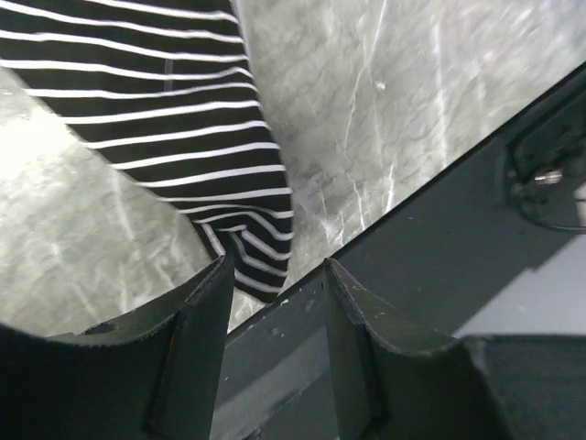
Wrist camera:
At what distance from the camera does the surface at (217,51) appear, in cm?
17.8

How far from the surface at (81,307) is the surface at (485,82), in cm?
29.4

Could you estimate how far the surface at (485,82) is from the camera, in cm?
24.9

